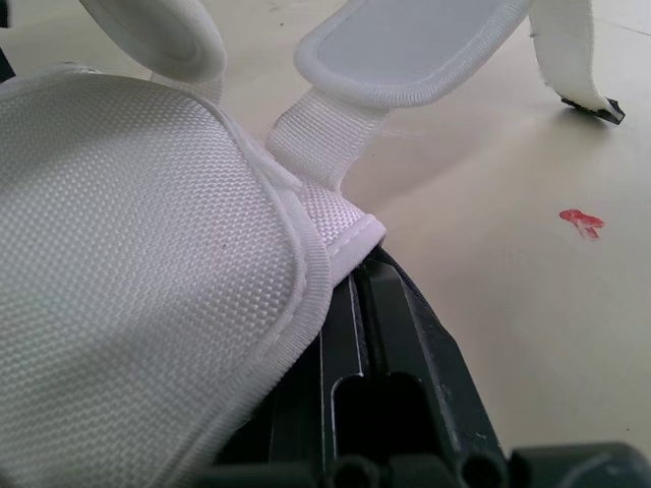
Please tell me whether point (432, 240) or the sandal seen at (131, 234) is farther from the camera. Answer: point (432, 240)
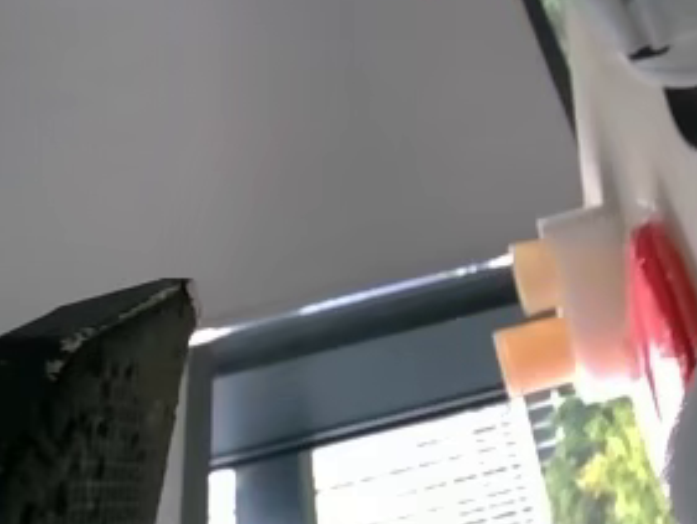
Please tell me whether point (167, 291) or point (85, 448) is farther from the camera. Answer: point (167, 291)
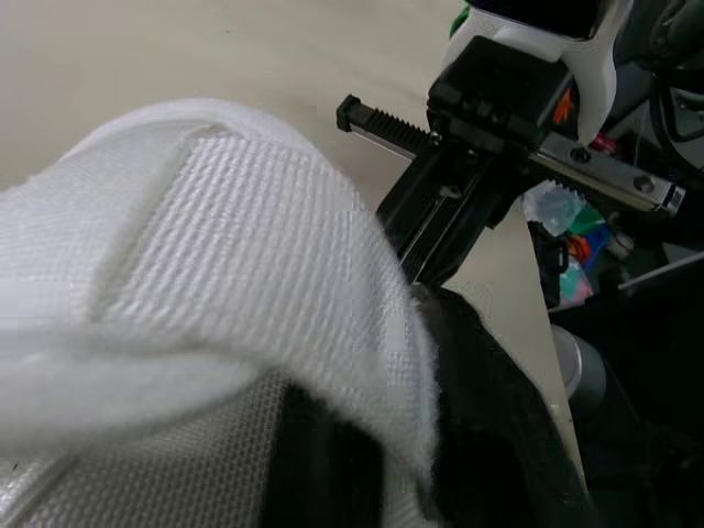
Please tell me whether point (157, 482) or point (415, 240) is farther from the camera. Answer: point (415, 240)
